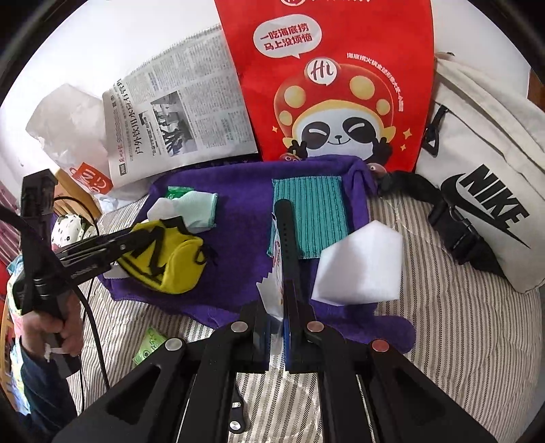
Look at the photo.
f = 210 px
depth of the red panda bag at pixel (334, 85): 18.4 cm
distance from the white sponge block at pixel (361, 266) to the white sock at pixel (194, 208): 23.0 cm
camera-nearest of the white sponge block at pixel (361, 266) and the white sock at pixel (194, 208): the white sponge block
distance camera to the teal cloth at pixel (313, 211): 23.6 cm
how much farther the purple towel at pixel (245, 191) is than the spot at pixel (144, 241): 12.4 cm
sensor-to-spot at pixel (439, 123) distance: 16.5 cm
